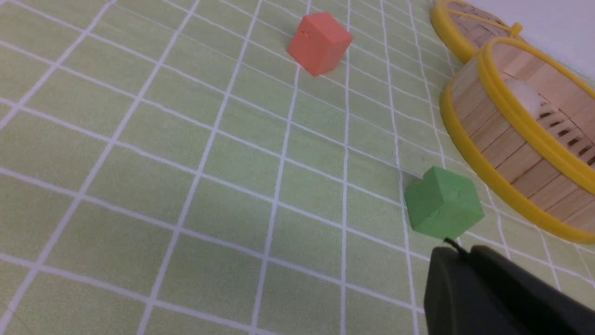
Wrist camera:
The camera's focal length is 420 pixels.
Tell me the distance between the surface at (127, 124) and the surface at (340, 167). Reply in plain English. I get 14.3 centimeters.
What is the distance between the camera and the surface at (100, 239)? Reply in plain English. I'd estimate 18.8 centimeters.
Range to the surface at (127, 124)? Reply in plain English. The surface at (127, 124) sits about 23.5 centimeters away.
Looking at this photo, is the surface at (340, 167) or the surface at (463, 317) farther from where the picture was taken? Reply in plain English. That's the surface at (340, 167).
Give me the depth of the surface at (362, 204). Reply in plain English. I'd estimate 28.5 centimeters.
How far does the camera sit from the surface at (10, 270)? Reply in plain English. Depth: 16.4 centimeters.
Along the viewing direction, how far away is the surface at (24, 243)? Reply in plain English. That's 17.3 centimeters.
